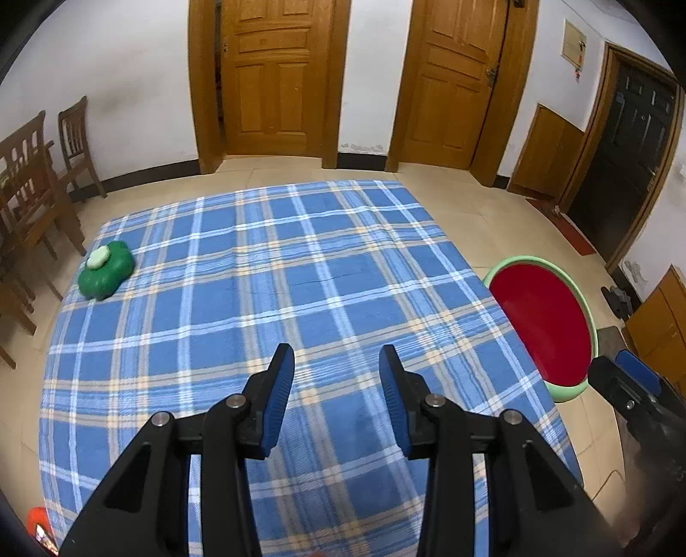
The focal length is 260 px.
Input: please estimate depth for the cloth near <300, 278>
I need it in m. Format: JSON
Output: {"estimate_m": 0.279}
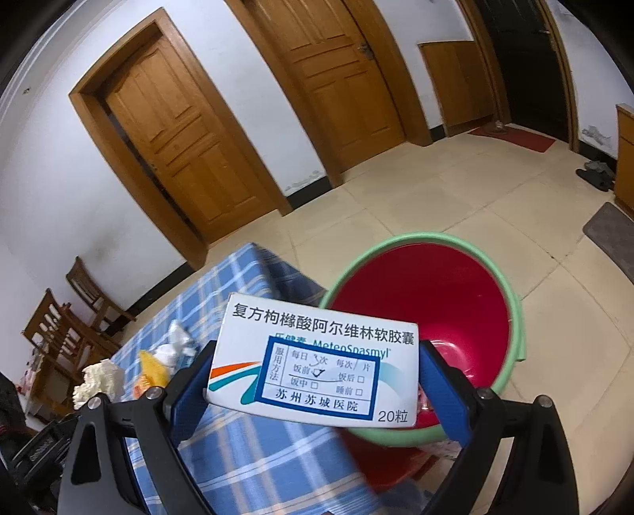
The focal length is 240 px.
Input: please estimate depth for the white medicine box near <317, 368>
I need it in m. Format: JSON
Output: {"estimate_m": 0.092}
